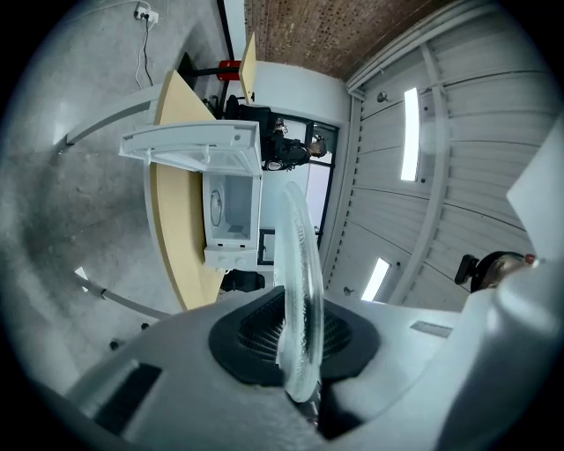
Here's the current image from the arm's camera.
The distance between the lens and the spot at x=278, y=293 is 9.5 cm.
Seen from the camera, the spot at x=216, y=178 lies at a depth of 54.4 cm.
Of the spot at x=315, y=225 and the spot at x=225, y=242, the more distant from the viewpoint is the spot at x=315, y=225.
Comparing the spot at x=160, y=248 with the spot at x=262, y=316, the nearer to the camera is the spot at x=262, y=316.
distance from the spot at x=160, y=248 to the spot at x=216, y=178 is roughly 37.4 cm
